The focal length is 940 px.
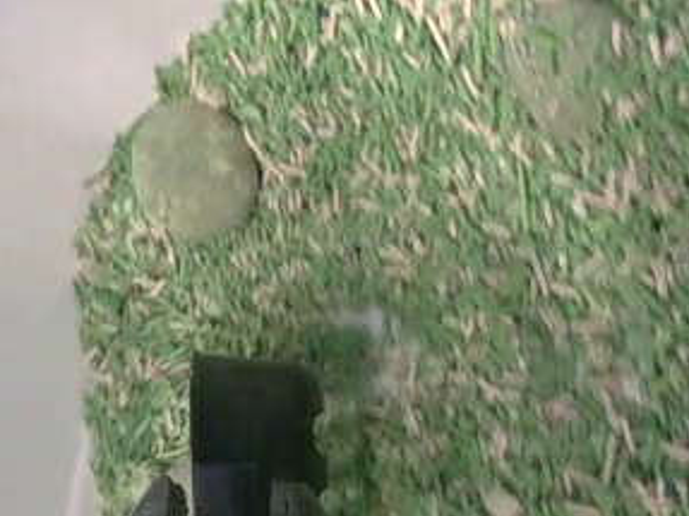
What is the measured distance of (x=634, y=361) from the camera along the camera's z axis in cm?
18.6

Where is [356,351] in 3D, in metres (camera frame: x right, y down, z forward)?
(0.003, 0.023, 0.229)

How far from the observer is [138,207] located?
26.0cm

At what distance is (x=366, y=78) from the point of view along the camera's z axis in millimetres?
222

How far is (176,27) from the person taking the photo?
0.24 meters

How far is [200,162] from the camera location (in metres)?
0.24

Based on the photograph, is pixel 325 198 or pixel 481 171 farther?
pixel 325 198

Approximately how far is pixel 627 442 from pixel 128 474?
0.14 meters

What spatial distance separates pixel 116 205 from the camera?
263mm

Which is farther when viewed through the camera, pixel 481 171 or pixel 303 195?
pixel 303 195

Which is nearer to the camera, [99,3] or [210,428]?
[210,428]

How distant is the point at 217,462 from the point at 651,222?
94mm

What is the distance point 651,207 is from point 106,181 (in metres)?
0.15

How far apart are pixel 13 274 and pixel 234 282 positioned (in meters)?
0.07

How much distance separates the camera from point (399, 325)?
22.2 cm

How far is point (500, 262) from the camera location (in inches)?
8.15

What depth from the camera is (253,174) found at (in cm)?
24.1

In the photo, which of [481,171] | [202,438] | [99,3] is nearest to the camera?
[202,438]

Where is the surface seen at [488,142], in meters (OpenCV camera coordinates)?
(0.030, -0.024, 0.206)

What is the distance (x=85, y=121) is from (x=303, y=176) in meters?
0.07

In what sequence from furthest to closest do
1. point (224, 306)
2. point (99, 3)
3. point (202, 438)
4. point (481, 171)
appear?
1. point (224, 306)
2. point (99, 3)
3. point (481, 171)
4. point (202, 438)

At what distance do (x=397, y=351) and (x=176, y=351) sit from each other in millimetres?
69

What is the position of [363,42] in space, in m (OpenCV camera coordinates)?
(0.004, -0.048, 0.219)
